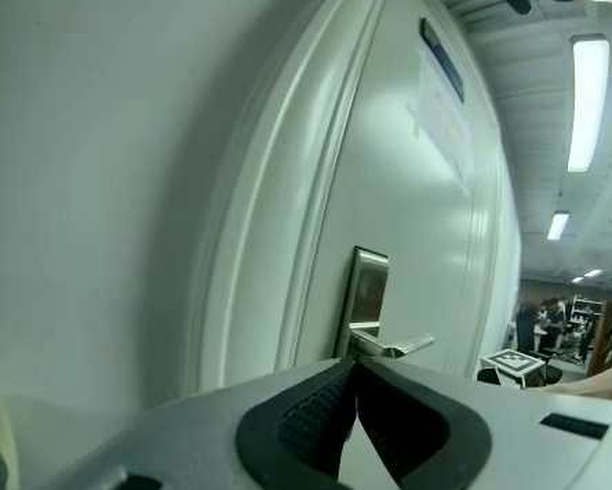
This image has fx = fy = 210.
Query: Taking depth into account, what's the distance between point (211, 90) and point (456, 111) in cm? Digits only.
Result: 66.1
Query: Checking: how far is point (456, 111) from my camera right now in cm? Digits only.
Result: 46.0
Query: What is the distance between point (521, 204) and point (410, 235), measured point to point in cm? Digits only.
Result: 316.4
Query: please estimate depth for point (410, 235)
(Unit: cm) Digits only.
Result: 33.7
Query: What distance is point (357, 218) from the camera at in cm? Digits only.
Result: 26.7
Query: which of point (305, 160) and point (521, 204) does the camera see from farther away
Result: point (521, 204)
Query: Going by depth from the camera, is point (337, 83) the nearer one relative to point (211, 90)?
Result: no
